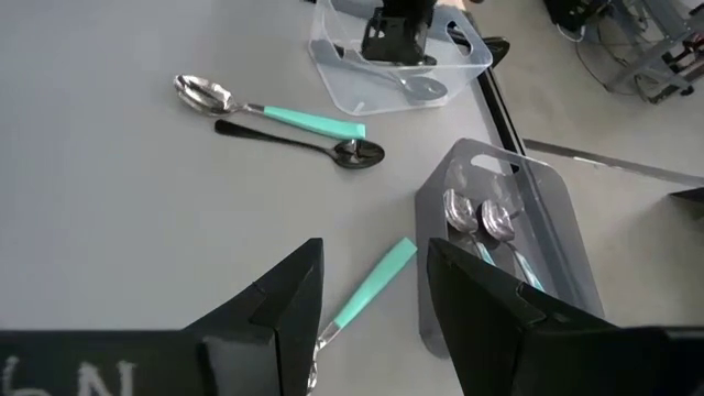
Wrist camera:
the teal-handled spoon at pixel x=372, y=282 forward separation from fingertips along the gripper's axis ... 17 centimetres
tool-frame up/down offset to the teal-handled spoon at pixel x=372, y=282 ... down 12 centimetres
